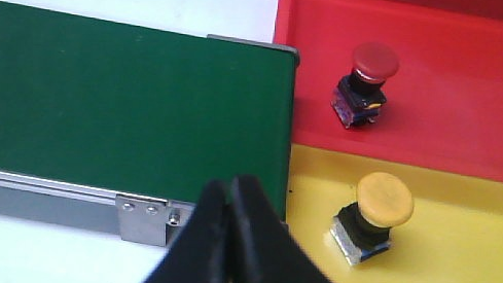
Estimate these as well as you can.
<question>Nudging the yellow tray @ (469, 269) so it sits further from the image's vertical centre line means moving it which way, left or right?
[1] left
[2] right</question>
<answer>2</answer>
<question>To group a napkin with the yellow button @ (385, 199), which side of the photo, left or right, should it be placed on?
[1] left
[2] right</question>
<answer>2</answer>
